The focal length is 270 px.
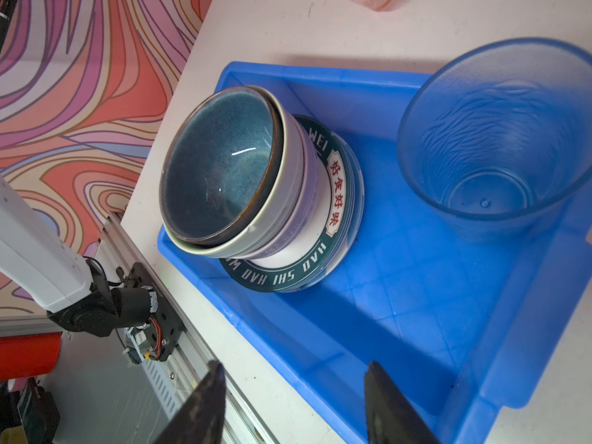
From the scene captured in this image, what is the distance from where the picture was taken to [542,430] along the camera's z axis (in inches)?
7.62

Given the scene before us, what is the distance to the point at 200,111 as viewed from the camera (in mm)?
269

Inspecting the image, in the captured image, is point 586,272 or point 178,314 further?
point 178,314

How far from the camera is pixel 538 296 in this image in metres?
0.138

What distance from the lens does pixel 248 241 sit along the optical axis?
21.2 cm

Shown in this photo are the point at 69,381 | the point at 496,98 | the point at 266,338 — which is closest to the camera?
the point at 496,98

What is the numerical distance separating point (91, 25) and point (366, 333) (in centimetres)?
70.8

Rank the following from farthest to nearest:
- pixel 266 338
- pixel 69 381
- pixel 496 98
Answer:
pixel 69 381 > pixel 266 338 > pixel 496 98

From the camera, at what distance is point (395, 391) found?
0.075 m

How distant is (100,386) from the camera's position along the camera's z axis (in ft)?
1.736

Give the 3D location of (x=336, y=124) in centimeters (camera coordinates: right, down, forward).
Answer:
(4.9, -11.2, 32.5)

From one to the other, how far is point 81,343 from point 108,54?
0.605 m

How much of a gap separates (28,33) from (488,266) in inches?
30.15

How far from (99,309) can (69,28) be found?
496 millimetres

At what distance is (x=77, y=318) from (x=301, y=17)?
0.535 meters

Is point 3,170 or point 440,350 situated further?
point 3,170

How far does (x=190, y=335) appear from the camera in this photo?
0.417 m

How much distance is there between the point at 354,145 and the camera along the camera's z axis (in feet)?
1.044

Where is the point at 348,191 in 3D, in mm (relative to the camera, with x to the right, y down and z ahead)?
(51, -28, 262)

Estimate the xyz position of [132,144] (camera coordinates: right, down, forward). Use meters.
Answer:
(-0.402, -0.177, 0.648)

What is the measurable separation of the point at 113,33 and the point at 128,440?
726mm

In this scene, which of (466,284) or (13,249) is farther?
(13,249)

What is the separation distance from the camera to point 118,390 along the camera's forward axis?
1.617 feet
